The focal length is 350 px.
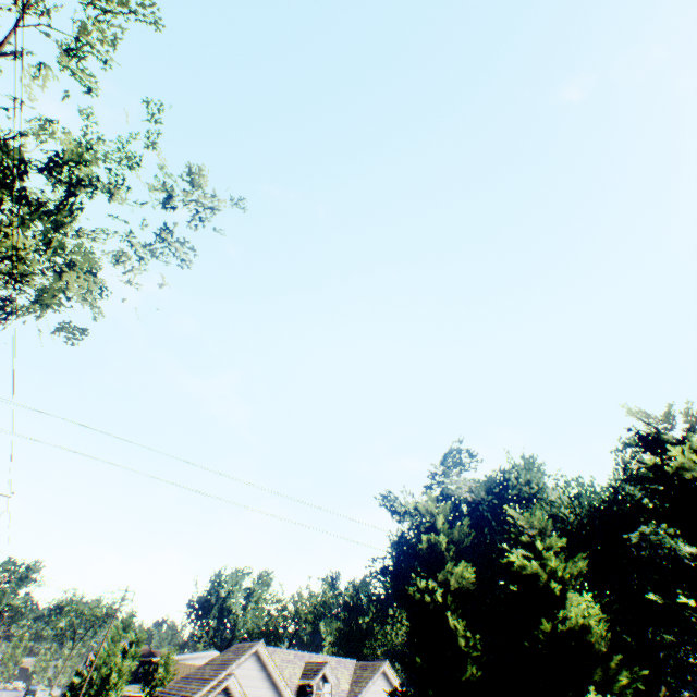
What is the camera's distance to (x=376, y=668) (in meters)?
37.4

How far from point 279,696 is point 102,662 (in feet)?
191

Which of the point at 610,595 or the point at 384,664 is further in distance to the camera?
the point at 384,664

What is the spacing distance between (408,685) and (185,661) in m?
71.8

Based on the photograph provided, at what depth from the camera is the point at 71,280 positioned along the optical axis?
1107 centimetres

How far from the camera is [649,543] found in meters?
11.3

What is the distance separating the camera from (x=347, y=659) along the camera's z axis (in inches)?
1601

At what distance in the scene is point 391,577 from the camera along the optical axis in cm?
1692

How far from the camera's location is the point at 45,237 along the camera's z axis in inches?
631

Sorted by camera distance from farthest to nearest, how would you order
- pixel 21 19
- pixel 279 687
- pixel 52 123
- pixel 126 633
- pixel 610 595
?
1. pixel 126 633
2. pixel 279 687
3. pixel 610 595
4. pixel 52 123
5. pixel 21 19

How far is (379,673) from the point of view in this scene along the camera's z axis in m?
36.8

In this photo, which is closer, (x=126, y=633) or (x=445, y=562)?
(x=445, y=562)

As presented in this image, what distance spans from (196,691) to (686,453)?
3841 centimetres

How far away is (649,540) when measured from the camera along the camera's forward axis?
423 inches

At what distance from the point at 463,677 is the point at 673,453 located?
27.5ft

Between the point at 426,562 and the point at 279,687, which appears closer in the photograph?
the point at 426,562

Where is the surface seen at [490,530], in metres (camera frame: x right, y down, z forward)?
(5.95, 7.63, 14.58)

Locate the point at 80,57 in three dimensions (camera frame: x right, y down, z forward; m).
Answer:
(-9.46, -10.27, 12.28)

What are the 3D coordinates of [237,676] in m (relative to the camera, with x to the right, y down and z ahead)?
(-9.59, 28.50, 30.25)

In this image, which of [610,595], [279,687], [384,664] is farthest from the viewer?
[384,664]

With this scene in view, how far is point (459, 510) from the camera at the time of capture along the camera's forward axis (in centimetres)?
1756

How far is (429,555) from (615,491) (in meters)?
7.28

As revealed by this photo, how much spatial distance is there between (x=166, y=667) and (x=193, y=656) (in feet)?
65.5
